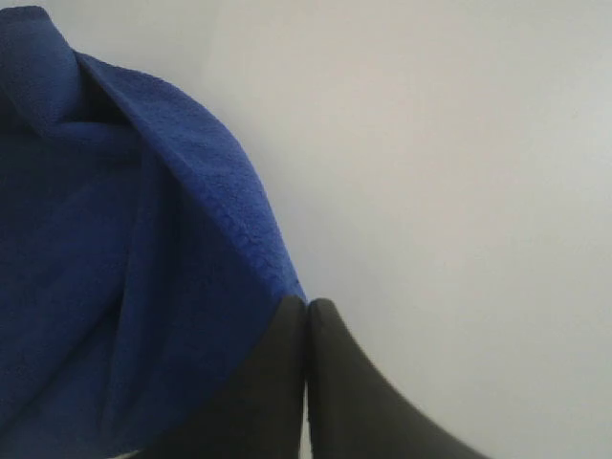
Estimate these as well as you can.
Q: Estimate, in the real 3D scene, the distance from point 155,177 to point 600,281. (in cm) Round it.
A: Approx. 19 cm.
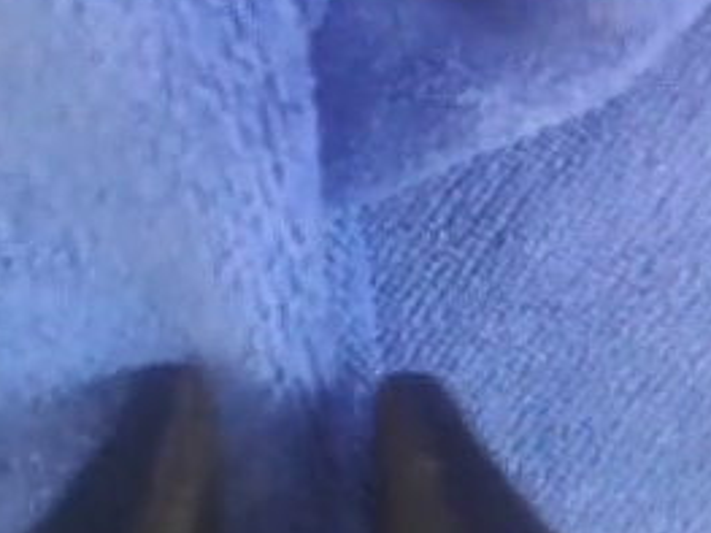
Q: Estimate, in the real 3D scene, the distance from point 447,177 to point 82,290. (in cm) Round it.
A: Approx. 4 cm.
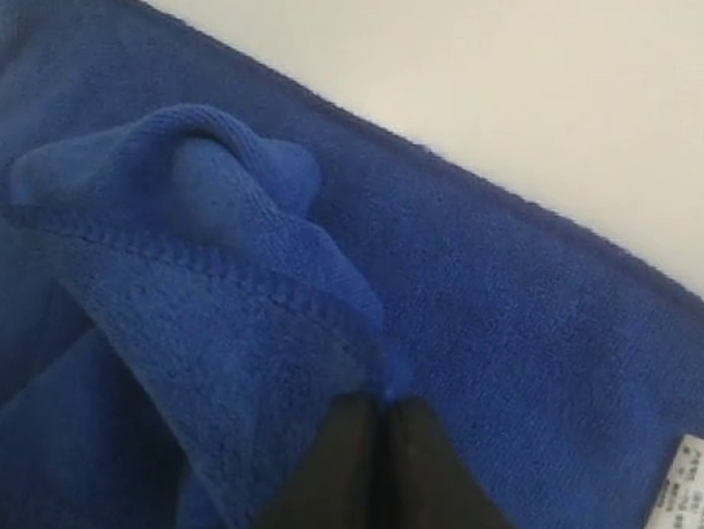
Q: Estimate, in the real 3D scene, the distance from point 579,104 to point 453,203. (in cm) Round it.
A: Approx. 4 cm.
